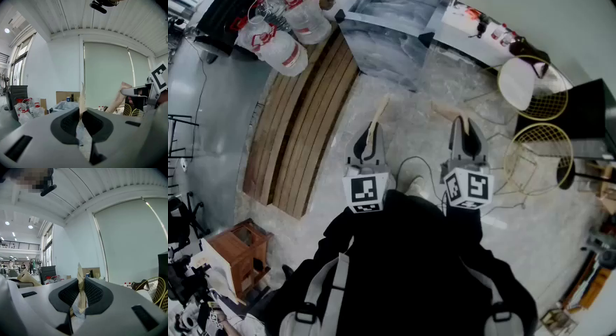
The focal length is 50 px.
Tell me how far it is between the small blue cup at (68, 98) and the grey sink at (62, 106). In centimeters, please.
approx. 20.5 cm

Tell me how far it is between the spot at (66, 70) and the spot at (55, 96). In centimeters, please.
approx. 73.9 cm

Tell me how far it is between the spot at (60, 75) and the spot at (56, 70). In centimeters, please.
approx. 20.7 cm

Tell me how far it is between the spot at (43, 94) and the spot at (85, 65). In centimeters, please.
approx. 144.2 cm

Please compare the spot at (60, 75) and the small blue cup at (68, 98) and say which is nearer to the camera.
the small blue cup at (68, 98)

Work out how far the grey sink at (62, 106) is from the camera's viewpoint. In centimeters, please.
approx. 92.0 cm

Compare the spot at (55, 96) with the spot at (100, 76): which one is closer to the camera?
the spot at (55, 96)

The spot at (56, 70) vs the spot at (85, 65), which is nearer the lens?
the spot at (56, 70)

